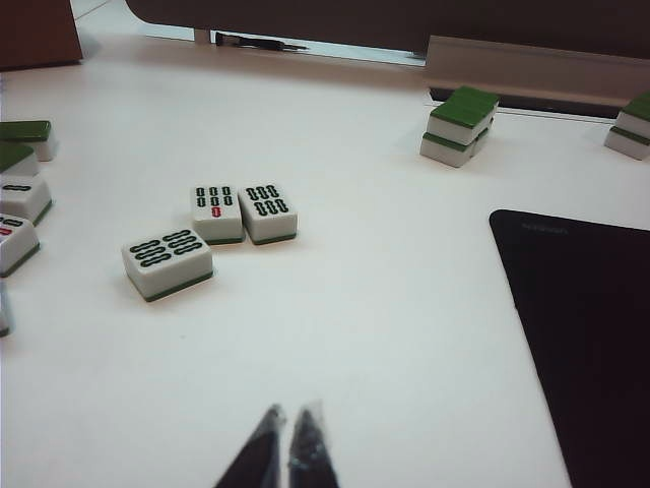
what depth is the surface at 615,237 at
37.6 cm.
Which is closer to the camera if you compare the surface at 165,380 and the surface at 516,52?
The surface at 165,380.
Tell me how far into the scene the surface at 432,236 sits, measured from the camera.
35.8 cm.
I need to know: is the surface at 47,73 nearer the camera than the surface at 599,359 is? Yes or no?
No.
